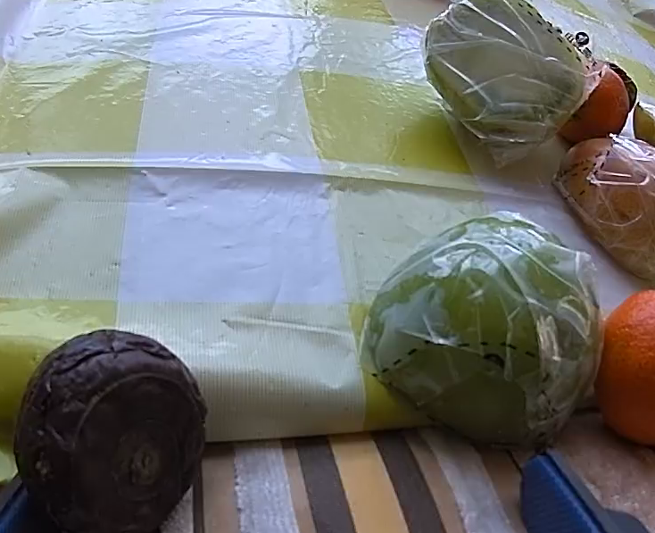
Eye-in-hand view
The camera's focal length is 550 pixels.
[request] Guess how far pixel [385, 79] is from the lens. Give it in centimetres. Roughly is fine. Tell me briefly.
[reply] The distance from the camera to pixel [385, 79] is 22 cm.
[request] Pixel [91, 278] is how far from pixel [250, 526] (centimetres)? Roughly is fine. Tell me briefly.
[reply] In the real scene, pixel [250, 526] and pixel [91, 278] are separated by 7 cm, point to point.
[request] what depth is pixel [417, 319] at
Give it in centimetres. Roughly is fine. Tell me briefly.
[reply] Pixel [417, 319] is at a depth of 12 cm.
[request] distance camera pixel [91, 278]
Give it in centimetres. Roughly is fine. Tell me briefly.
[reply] Pixel [91, 278] has a depth from the camera of 13 cm.
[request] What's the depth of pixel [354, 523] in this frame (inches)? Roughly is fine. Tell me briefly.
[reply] Pixel [354, 523] sits 4 in from the camera.
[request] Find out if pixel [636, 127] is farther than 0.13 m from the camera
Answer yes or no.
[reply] Yes.
